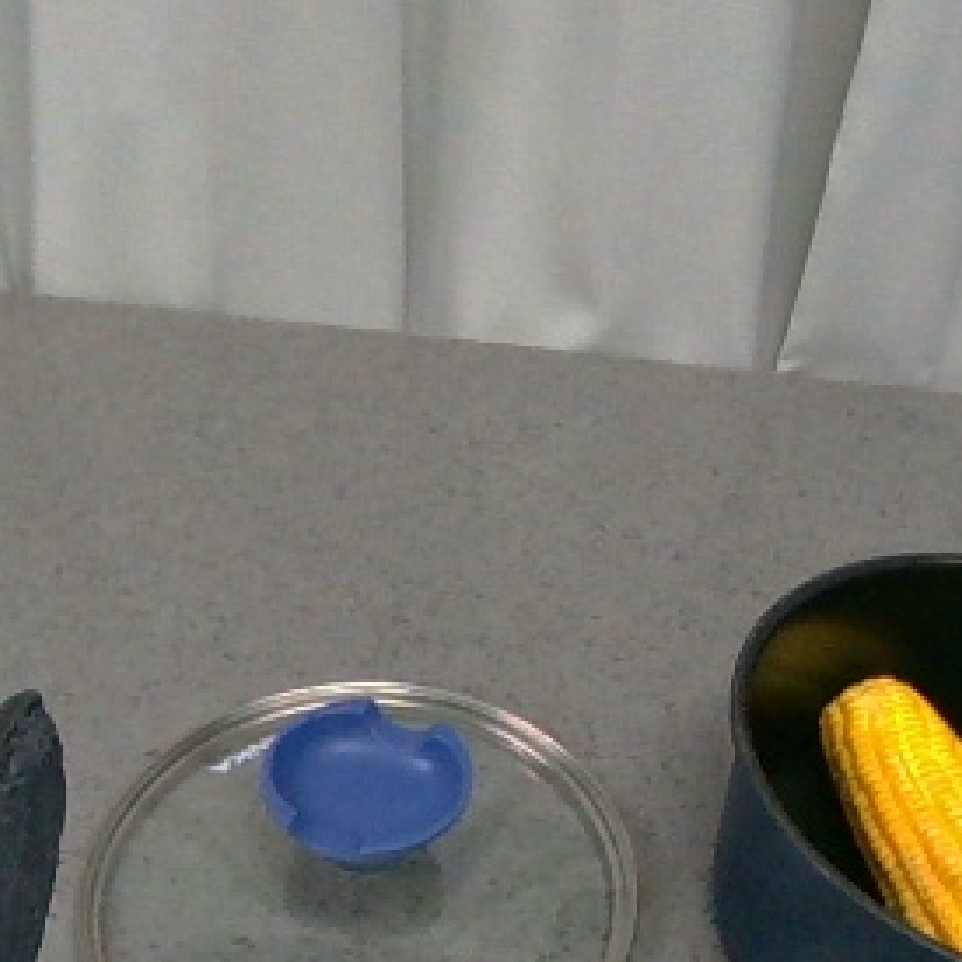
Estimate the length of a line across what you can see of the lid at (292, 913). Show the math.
True size ~ 16.5 cm
Opposite edges: (85, 913), (634, 913)
Size in the image = 634 - 85 = 549 px
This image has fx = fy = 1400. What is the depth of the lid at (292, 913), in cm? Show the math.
Distance from the camera = focal length * true size / size in the image = 1400 * 16.5 / 549 = 42.1 cm
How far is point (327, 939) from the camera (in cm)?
41.6
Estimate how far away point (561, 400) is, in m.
0.693
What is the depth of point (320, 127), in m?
0.682
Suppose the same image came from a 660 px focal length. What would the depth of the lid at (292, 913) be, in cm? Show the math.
Distance from the camera = focal length * true size / size in the image = 660 * 16.5 / 549 = 19.8 cm
